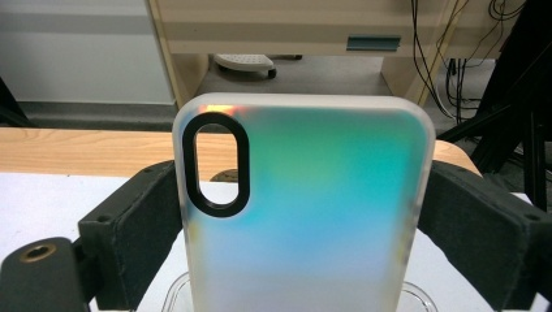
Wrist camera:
How big is the depth gap between the point at (214, 48) and the point at (345, 187)?

~117.6 centimeters

Could you estimate how far the point at (52, 53) is from the camera?

~126.2 centimeters

Does the gap between the lens and the point at (337, 27) exceed 200 centimeters?

No

